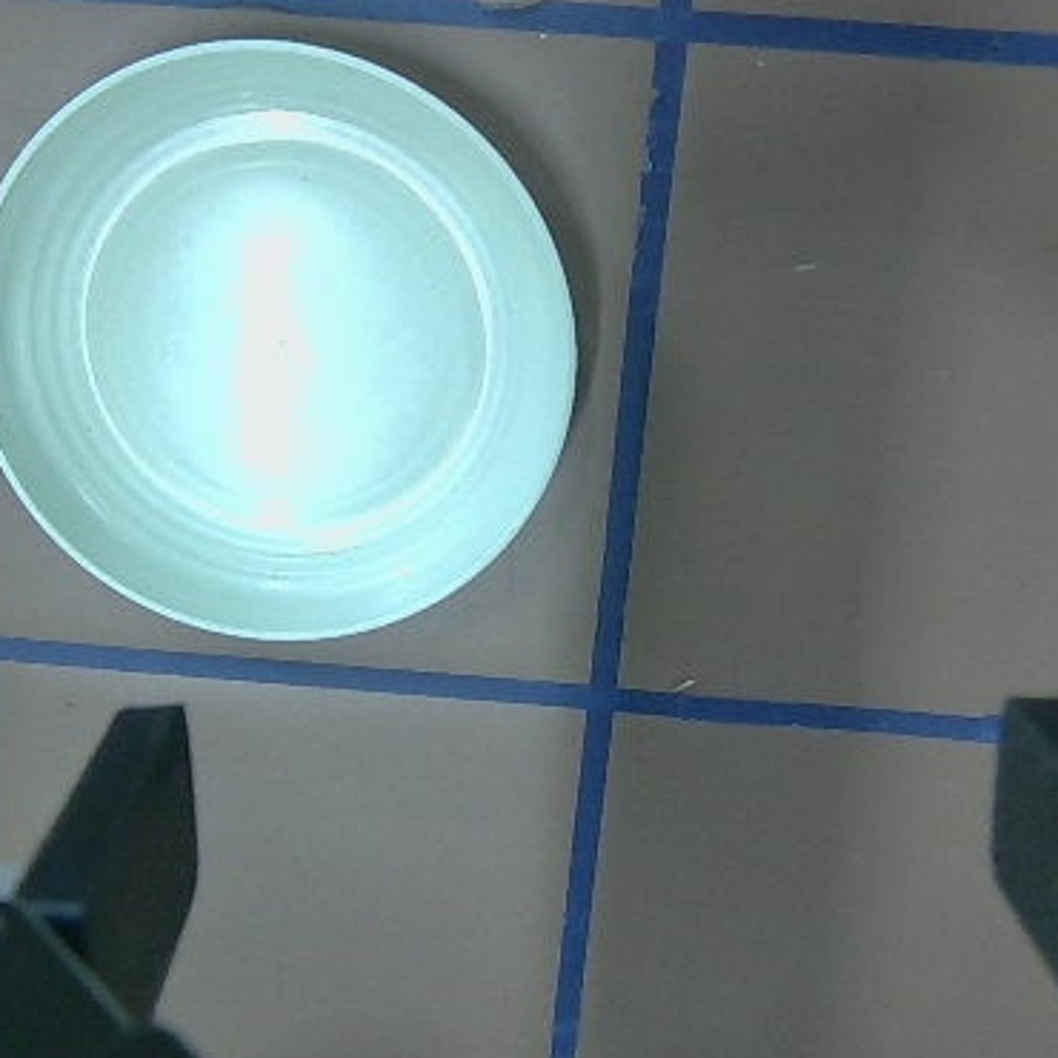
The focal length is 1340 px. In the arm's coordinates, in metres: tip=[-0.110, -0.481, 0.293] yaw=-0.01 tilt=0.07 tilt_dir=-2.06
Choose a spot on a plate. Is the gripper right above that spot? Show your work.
Plate: at (273, 310)
Spot straight below the gripper: (579, 282)
Gap right in the image ~ -0.100 m
Gap up in the image ~ -0.006 m
Image right, in the arm's axes = (cos(yaw), sin(yaw)) = (cos(-0.01), sin(-0.01)) = (1.000, -0.010)
Image up, in the arm's axes = (-sin(yaw), cos(yaw)) = (0.010, 1.000)
Move = gap right * image right + gap up * image up = -0.100 * (1.000, -0.010) + (-0.006) * (0.010, 1.000) = (-0.100, -0.005) m
Target = tip + move = (-0.110, -0.481) + (-0.100, -0.005) = (-0.210, -0.486) m
Length of the move = sqrt((-0.100)**2 + (-0.005)**2) = 0.100 m
Lined up (within 0.02 m)? 0.100 >= 0.02, so no
